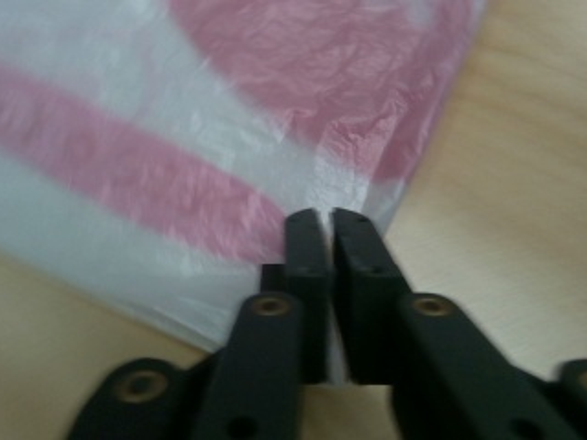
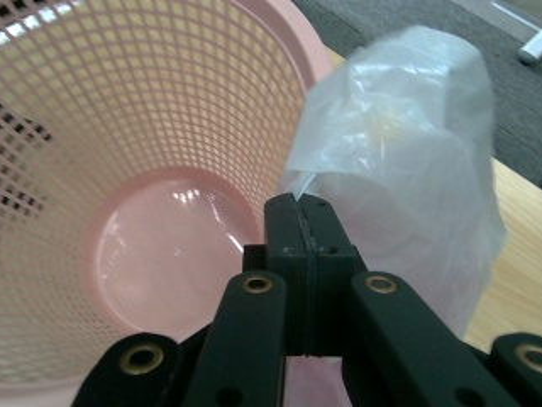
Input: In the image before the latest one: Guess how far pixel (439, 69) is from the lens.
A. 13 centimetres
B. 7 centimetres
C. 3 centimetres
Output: A
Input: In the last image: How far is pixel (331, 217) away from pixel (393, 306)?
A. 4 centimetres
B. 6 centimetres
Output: A
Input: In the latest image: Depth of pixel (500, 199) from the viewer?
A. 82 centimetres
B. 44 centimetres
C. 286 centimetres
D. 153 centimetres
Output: B
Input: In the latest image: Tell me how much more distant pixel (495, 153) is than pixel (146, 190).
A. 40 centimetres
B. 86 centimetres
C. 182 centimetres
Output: B
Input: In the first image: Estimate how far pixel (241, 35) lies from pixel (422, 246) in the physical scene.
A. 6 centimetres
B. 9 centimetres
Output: B
